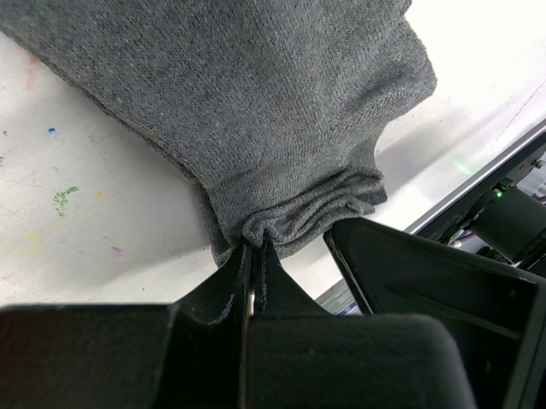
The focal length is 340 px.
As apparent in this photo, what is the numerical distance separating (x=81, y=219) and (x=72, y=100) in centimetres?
3.8

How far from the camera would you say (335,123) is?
0.401ft

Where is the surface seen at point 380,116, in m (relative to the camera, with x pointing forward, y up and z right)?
(0.130, 0.035, 0.042)

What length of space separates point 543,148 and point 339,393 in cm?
44.2

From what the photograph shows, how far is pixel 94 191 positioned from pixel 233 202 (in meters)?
0.047

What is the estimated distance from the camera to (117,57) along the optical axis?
0.074 meters

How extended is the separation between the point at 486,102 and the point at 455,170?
2.68 inches

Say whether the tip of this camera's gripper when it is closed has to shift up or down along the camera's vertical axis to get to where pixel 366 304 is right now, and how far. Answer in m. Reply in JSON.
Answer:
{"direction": "down", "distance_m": 0.024}

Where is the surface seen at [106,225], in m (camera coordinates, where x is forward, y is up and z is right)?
(0.106, -0.006, -0.053)

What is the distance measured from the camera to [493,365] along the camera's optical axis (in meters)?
0.122

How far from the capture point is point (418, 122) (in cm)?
18.1

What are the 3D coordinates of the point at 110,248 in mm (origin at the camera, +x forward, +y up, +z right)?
(114, -14, -55)

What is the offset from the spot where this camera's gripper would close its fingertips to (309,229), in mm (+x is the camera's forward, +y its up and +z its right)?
(3, 7, 23)

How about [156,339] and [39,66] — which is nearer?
[156,339]

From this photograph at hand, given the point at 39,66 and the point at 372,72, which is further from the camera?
the point at 372,72

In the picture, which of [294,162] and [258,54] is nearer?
[258,54]

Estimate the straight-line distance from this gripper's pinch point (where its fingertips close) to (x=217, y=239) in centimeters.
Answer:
2.1

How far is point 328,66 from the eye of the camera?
106 mm

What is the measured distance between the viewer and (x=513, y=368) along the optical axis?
11.6 cm

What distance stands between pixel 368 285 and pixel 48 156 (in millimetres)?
121

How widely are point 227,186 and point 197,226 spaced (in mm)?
25

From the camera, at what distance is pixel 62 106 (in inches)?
3.02

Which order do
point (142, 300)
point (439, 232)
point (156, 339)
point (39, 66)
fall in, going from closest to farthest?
point (156, 339) < point (39, 66) < point (142, 300) < point (439, 232)

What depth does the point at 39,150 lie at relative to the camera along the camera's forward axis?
8.0cm

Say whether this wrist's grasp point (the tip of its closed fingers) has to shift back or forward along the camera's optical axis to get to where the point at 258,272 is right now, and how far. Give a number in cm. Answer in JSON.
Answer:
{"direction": "back", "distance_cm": 4.6}

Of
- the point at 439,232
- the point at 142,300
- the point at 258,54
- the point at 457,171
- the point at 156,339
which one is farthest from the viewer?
the point at 439,232

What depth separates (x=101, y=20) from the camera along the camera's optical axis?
6.8cm
